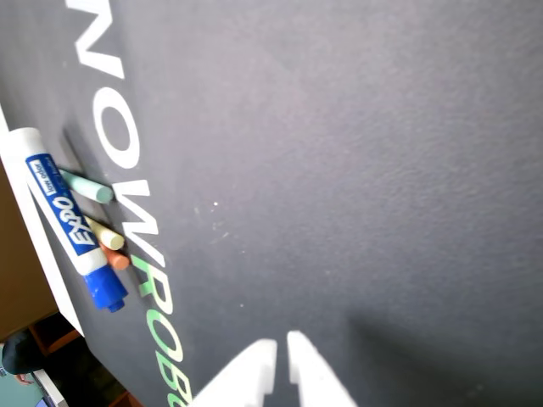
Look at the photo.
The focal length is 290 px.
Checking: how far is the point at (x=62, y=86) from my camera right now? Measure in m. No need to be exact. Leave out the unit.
0.16

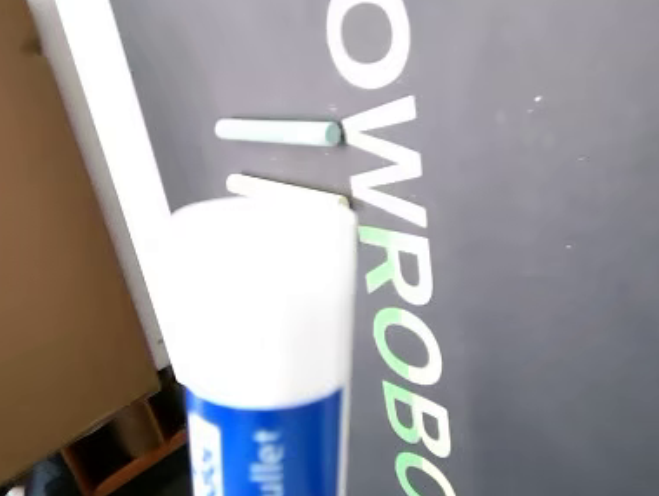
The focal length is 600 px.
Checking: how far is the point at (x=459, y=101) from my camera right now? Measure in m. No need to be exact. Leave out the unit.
0.21

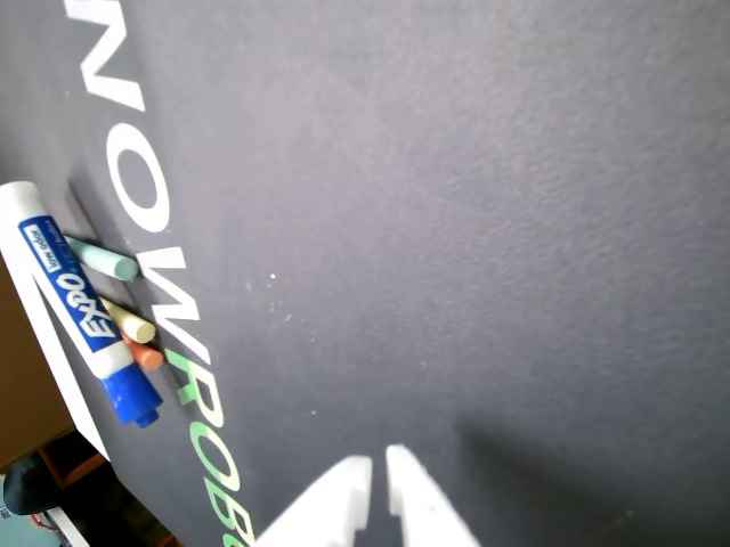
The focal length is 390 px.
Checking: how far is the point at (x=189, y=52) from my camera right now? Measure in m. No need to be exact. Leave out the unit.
0.10

